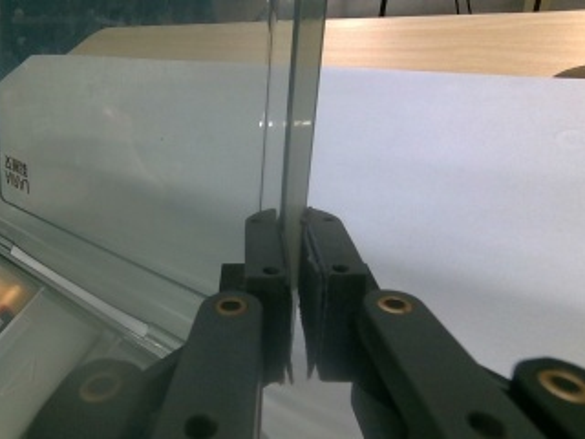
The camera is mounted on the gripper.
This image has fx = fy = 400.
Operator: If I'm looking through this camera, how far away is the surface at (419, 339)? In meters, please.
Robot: That's 0.065 meters.
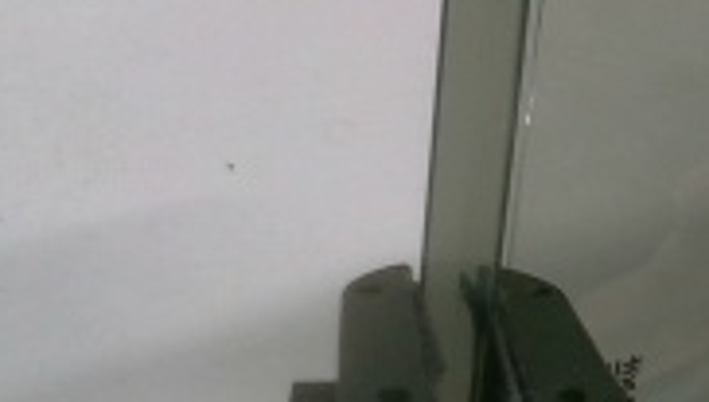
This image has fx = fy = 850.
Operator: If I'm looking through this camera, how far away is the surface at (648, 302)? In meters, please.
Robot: That's 0.161 meters.
